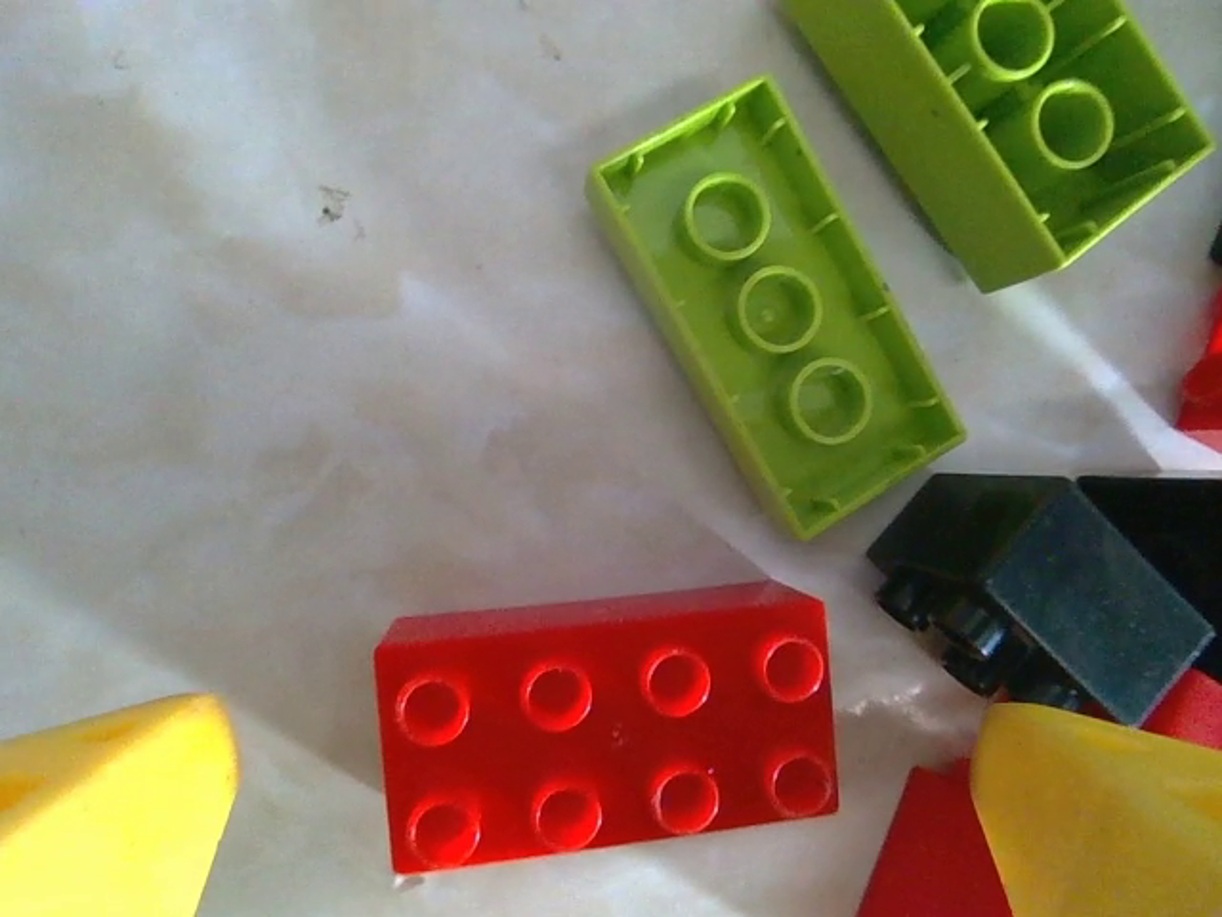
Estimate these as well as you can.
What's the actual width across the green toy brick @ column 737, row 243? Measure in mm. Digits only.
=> 32
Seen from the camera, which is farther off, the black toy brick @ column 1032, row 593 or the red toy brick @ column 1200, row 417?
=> red toy brick
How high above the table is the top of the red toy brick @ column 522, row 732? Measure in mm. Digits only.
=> 23
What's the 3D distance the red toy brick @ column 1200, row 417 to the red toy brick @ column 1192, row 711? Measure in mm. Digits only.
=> 54
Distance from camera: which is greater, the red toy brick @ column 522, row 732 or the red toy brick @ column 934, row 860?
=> red toy brick @ column 934, row 860
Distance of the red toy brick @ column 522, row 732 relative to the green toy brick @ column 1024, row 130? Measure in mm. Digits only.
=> 112
